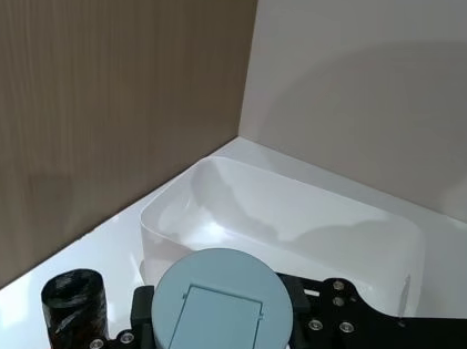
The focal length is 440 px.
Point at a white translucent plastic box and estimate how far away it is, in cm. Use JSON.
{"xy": [311, 233], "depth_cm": 60.2}
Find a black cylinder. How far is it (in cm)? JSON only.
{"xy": [73, 295], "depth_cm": 32.6}
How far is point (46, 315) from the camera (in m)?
0.32
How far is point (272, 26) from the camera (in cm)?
81.0
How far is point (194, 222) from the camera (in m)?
0.63
